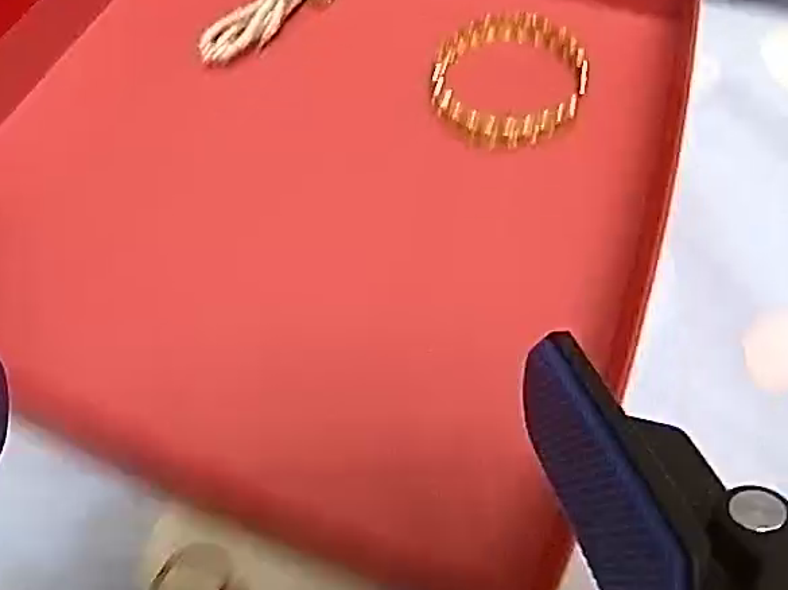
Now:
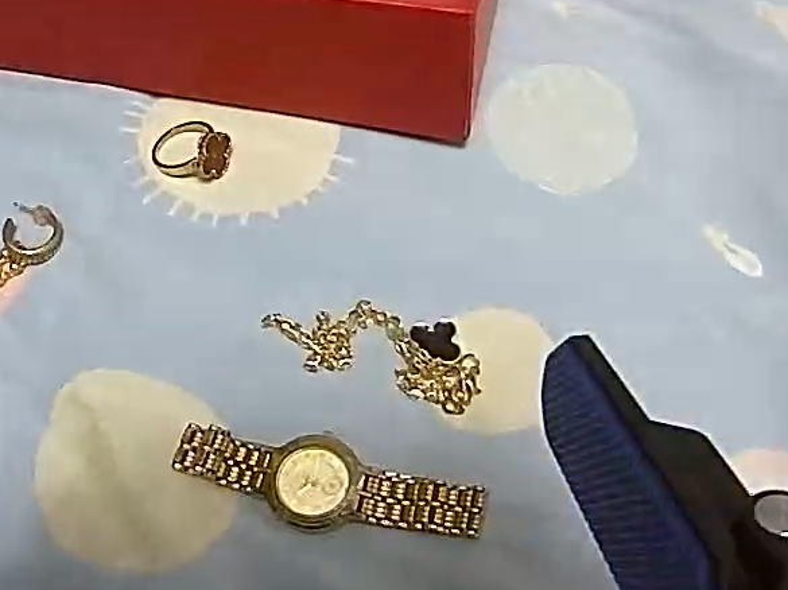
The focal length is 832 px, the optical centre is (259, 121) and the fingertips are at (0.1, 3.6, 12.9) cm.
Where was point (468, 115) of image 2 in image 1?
out of view
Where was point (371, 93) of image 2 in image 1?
[424, 549]
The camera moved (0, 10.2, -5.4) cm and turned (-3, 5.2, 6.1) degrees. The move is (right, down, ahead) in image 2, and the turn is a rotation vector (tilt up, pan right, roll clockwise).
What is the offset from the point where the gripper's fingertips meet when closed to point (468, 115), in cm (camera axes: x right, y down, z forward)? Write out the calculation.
Same point in image 1: out of view, so can't triangulate
Depth ≈ 22.0 cm
Right of the camera = (x − centre x) × depth / focal length = (468 − 259) × 22.0 / 832 = 5.5 cm
Down from the camera = (y − centre y) × depth / focal length = (115 − 121) × 22.0 / 832 = -0.2 cm
From the fingertips = (right, down, depth) − fingertips = (5.5, -0.2, 22.0) − (0.1, 3.6, 12.9) = (5.4, -3.8, 9.1) cm
If I closed now, would that point be between the fingertips? no
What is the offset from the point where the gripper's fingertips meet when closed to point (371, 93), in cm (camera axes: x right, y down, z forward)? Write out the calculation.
Same point in image 1: (424, 549)
Lens distortion: too large to triangulate
Depth ≈ 22.5 cm
Right of the camera = (x − centre x) × depth / focal length = (371 − 259) × 22.5 / 832 = 3.0 cm
Down from the camera = (y − centre y) × depth / focal length = (93 − 121) × 22.5 / 832 = -0.8 cm
From the fingertips = (right, down, depth) − fingertips = (3.0, -0.8, 22.5) − (0.1, 3.6, 12.9) = (2.9, -4.4, 9.6) cm
If I closed now, would that point be between the fingertips? no
